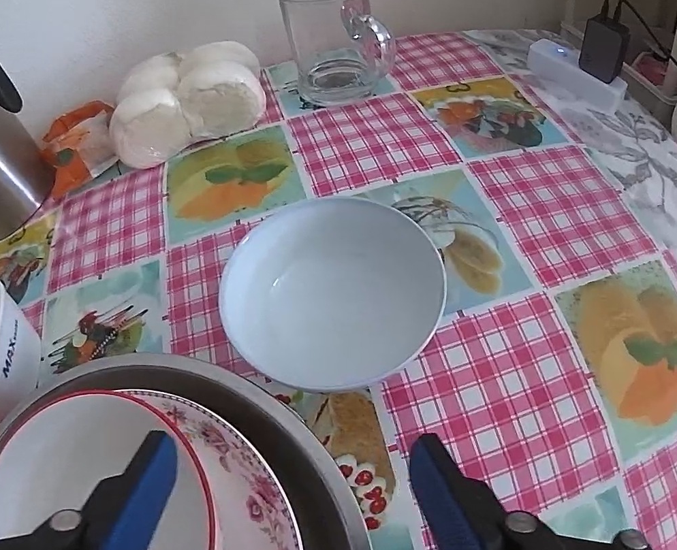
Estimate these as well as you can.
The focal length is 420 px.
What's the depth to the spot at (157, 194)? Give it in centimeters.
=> 34.2 centimeters
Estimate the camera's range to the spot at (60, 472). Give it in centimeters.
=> 15.0 centimeters
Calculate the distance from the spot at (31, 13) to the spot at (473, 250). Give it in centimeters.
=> 53.9 centimeters
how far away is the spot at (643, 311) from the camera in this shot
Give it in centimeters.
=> 23.3 centimeters
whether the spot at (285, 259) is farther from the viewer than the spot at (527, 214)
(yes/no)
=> no
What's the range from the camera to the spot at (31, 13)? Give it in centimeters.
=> 32.4 centimeters
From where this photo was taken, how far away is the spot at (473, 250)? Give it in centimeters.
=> 27.4 centimeters
